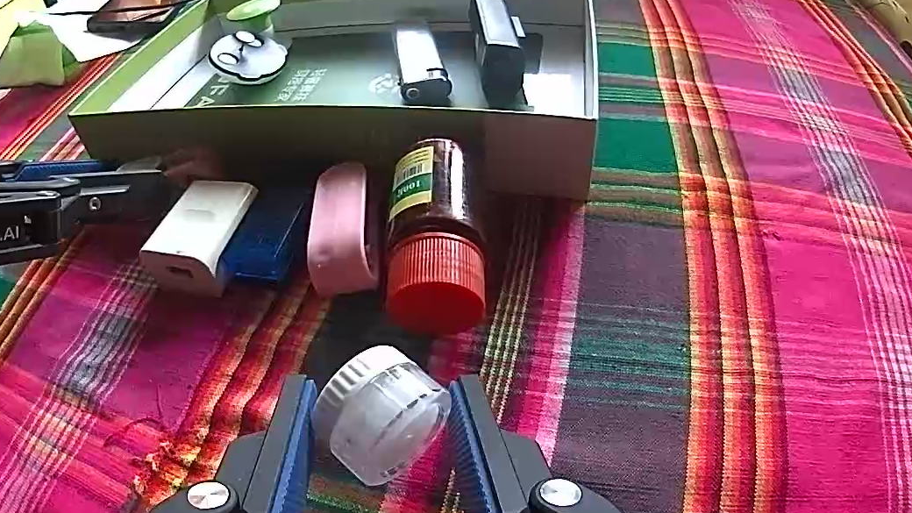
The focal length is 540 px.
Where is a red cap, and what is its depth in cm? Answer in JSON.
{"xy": [437, 285], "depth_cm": 13.8}
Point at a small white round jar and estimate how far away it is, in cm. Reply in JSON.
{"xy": [380, 413], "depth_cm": 10.5}
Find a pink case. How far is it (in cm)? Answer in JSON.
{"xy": [340, 229], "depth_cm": 16.4}
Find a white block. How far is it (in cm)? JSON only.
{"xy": [195, 233], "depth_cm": 18.1}
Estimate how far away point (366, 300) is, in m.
0.172
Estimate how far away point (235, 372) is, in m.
0.162
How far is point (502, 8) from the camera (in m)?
0.239
